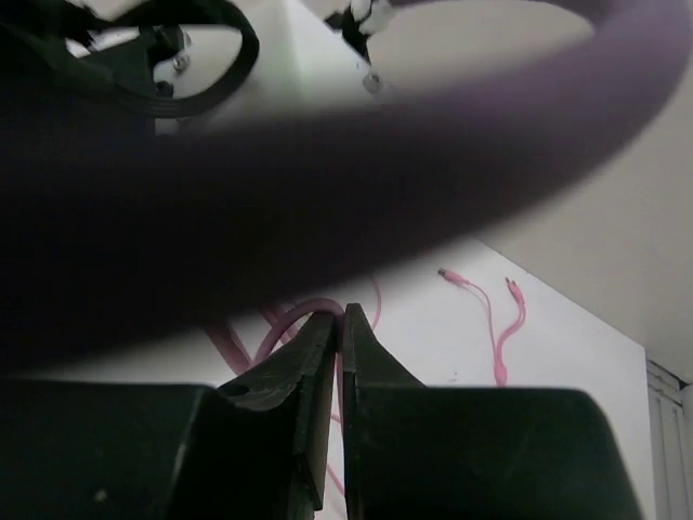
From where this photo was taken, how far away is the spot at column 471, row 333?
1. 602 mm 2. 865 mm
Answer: 1
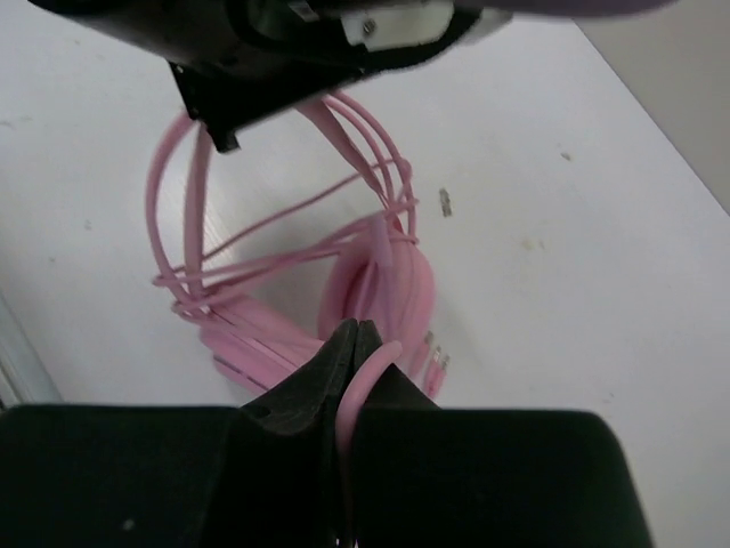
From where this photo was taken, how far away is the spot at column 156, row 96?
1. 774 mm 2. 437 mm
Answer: 2
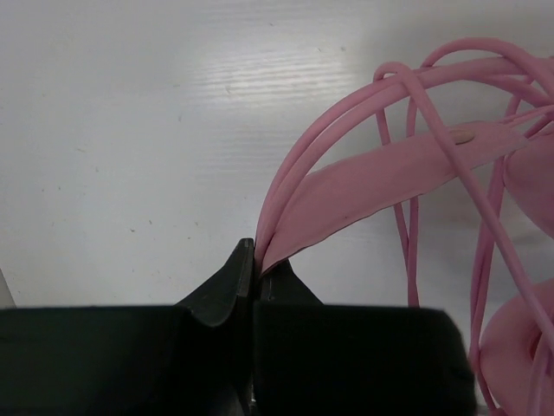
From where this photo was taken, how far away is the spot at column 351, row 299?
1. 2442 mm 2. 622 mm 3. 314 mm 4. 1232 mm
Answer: 3
